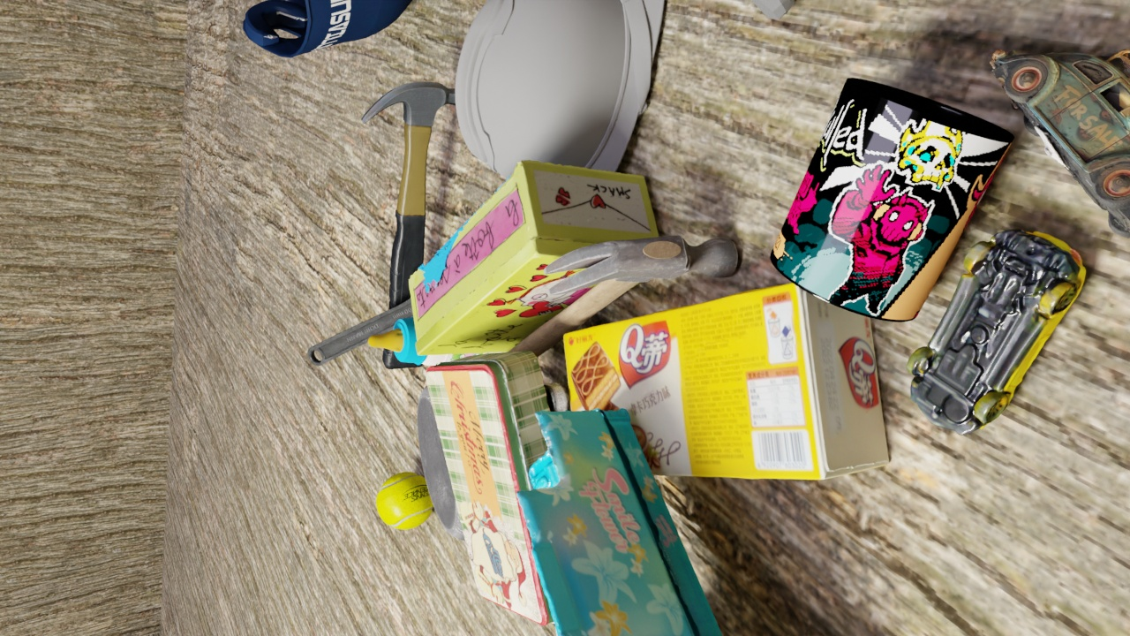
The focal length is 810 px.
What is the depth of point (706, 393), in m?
0.509
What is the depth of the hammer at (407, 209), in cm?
88.5
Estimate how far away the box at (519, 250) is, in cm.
66.5
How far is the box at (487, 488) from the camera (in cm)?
64.2
